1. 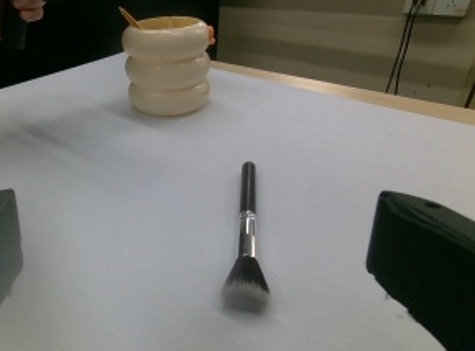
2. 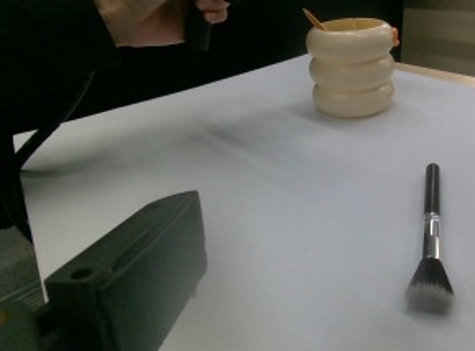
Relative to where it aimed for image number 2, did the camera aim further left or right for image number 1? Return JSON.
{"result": "right"}
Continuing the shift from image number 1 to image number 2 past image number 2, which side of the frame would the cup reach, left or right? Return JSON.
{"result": "right"}
